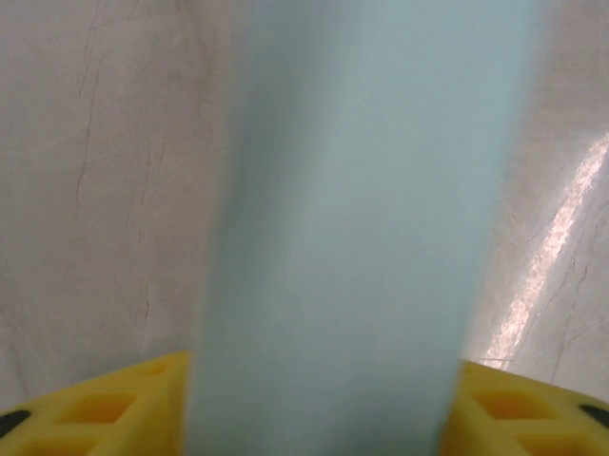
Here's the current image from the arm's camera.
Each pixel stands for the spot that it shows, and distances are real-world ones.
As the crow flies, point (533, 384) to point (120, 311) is one hundred sixty-seven millimetres.
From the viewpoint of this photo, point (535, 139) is one hundred forty-five millimetres away.
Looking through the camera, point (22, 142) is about one hundred seventy-two millimetres away.
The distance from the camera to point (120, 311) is one hundred seventy-six millimetres.
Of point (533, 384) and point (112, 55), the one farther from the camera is point (112, 55).
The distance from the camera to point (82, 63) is one hundred sixty-four millimetres.
